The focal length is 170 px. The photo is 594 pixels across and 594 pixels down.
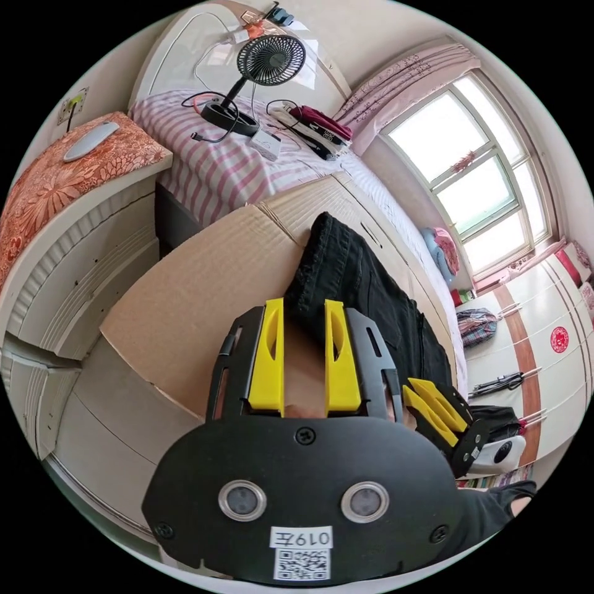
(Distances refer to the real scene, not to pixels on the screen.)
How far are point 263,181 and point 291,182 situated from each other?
12.1cm

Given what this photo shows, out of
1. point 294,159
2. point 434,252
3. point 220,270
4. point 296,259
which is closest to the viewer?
point 220,270

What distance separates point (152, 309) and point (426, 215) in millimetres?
3556

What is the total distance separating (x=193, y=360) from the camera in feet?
0.587

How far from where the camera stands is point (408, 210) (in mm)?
2403

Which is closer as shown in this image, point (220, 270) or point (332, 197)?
point (220, 270)

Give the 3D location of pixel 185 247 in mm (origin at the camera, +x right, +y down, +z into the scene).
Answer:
(-167, -80, 218)

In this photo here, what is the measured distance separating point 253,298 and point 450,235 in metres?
3.717

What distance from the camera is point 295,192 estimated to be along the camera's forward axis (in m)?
0.451

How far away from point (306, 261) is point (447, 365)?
864 mm

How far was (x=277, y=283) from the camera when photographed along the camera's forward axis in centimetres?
29.0

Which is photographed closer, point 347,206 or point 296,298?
point 296,298

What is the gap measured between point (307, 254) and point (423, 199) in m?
3.262

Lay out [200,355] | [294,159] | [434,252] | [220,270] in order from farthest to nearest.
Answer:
1. [434,252]
2. [294,159]
3. [220,270]
4. [200,355]

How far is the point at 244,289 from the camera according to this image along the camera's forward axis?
25.1 centimetres

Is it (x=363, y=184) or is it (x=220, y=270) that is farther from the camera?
(x=363, y=184)

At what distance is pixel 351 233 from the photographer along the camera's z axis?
374 mm

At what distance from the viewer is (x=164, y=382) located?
0.490ft

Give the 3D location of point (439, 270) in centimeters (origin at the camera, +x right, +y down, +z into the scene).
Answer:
(210.6, -47.4, 211.5)

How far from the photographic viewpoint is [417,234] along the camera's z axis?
2.112 m

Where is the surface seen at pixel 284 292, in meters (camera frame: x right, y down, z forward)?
(-0.025, -0.016, 0.291)

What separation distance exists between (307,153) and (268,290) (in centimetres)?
89.1

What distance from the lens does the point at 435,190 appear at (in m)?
2.150
